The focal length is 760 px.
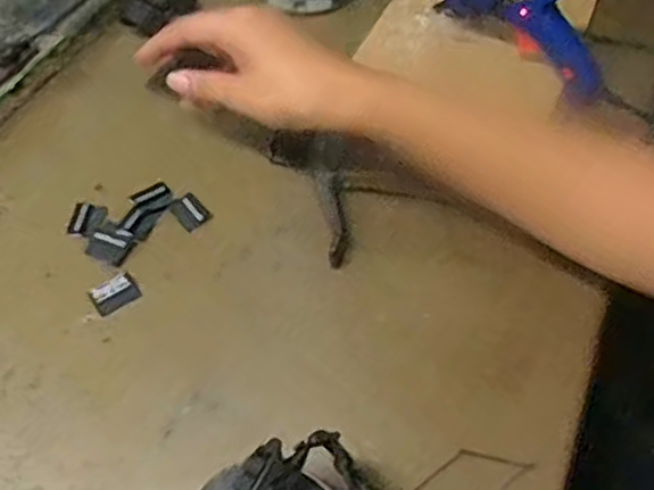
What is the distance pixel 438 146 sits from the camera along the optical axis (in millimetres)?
409

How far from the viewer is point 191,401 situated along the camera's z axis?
433mm

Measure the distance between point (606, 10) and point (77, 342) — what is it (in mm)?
453

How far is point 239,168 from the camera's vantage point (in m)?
0.52

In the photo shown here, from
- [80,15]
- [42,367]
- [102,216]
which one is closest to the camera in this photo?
[42,367]

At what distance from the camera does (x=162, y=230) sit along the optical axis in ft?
1.61

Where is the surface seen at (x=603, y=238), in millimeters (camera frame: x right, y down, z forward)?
(146, -3, 389)

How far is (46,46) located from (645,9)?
1.530 ft

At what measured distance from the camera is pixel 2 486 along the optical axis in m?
0.42

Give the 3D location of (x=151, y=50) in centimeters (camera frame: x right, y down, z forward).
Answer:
(-10.2, -11.5, 45.7)

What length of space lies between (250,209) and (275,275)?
54mm

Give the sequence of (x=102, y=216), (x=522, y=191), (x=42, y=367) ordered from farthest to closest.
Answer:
1. (x=102, y=216)
2. (x=42, y=367)
3. (x=522, y=191)

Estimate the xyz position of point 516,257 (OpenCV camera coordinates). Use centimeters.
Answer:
(11.7, 0.8, 46.1)

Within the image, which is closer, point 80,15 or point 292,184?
point 292,184

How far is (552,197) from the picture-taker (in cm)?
39.6

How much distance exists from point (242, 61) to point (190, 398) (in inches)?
7.26

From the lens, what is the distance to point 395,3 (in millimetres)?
594

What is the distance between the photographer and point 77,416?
0.43 metres

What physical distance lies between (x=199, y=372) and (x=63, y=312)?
0.09 m

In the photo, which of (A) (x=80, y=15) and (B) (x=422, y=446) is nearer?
(B) (x=422, y=446)

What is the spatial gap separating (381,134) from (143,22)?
0.878ft

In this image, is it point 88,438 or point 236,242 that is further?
point 236,242

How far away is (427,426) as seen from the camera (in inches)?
16.21
